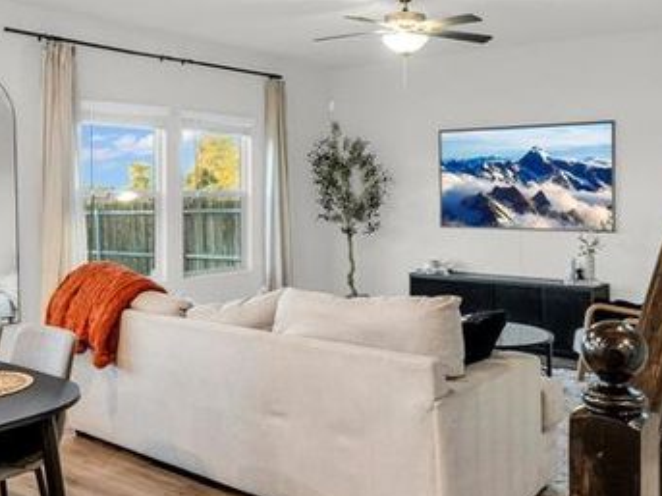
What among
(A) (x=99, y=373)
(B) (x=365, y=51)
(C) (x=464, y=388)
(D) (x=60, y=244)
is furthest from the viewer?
(B) (x=365, y=51)

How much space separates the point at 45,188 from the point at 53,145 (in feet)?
1.02

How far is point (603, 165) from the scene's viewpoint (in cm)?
679

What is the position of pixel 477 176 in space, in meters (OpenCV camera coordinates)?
(1.37, -0.68, 7.48)

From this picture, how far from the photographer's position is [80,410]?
439cm

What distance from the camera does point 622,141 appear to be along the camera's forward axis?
22.0 ft

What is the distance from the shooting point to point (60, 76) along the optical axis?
5.72 metres

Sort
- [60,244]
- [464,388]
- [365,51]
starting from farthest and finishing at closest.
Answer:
1. [365,51]
2. [60,244]
3. [464,388]

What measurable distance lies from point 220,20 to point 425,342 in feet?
13.1

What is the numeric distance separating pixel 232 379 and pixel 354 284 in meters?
4.59

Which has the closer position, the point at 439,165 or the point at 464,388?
the point at 464,388

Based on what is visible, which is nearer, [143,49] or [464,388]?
[464,388]

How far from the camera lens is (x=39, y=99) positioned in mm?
5698

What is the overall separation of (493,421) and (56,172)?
12.6 ft

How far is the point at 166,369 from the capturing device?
3.76 m

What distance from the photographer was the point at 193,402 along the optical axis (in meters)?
3.66

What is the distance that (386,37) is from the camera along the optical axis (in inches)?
202

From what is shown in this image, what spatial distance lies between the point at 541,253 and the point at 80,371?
4.32m

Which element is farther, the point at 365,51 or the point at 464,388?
the point at 365,51

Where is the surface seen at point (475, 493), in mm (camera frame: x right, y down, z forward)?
(539, 912, 3033)

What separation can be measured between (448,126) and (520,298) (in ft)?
6.04

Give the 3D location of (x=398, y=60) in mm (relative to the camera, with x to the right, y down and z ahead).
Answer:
(665, -1863, 7867)

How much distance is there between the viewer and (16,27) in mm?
5538
